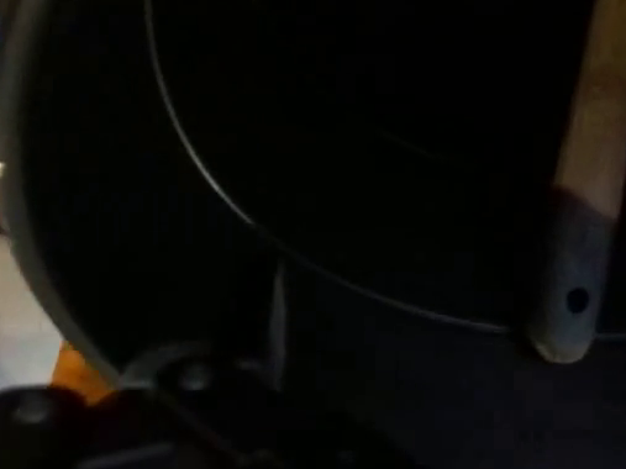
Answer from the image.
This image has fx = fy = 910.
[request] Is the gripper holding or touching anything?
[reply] It is too dark to tell for sure whether the gripper is holding or touching anything.
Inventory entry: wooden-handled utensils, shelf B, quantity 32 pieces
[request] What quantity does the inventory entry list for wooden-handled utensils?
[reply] The entry lists 32 pieces.
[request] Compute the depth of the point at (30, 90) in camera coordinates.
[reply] 11.9 centimetres.
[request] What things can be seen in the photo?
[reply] There is a large dark round object with a thin shiny curved edge, a wooden handle with a grey end and a hole in it, dark gripper parts, and a bit of orange and white at the left.
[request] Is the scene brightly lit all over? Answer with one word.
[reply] No
